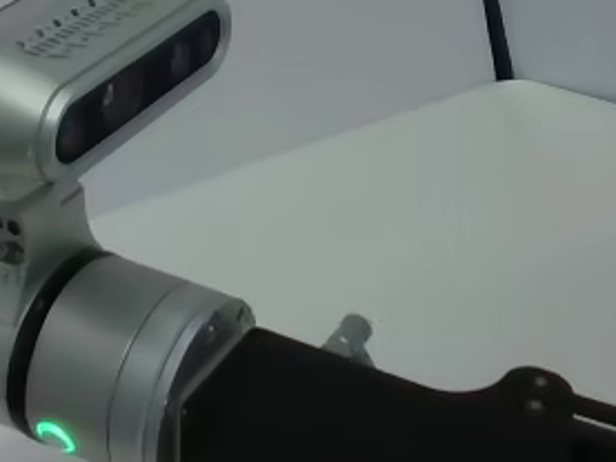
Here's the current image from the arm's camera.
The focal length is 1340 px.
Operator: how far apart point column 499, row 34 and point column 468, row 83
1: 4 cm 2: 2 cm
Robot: 1
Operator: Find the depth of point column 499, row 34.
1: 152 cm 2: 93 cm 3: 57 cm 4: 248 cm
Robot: 2
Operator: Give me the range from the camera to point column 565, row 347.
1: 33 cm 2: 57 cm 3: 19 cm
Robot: 2
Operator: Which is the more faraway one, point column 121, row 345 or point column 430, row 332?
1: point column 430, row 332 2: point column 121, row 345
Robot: 1
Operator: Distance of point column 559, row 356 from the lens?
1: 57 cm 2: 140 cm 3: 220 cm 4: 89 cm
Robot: 1
